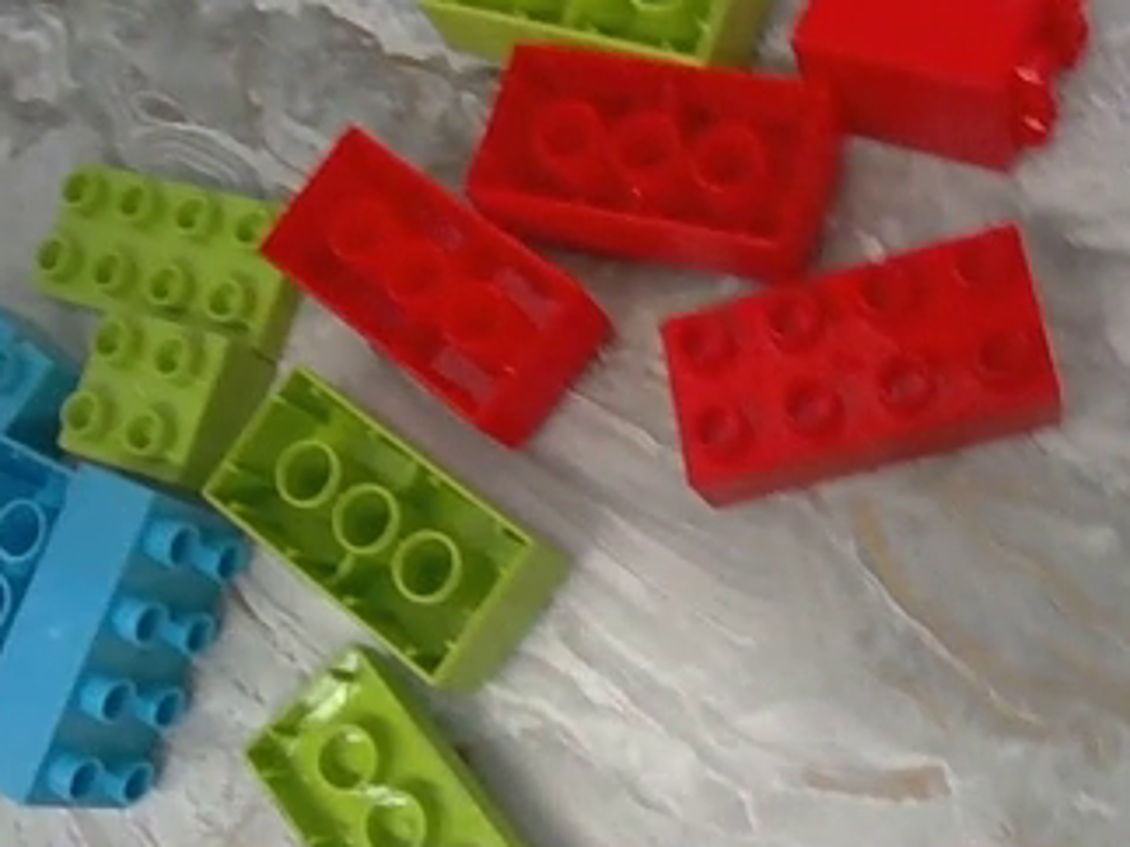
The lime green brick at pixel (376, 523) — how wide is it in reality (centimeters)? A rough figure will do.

My estimate is 3 cm.

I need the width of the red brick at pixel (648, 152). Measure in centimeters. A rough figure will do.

Probably around 4 cm.

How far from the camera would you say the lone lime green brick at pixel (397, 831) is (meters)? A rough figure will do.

The lone lime green brick at pixel (397, 831) sits about 0.25 m away.

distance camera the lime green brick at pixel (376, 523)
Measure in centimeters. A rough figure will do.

Approximately 26 cm.

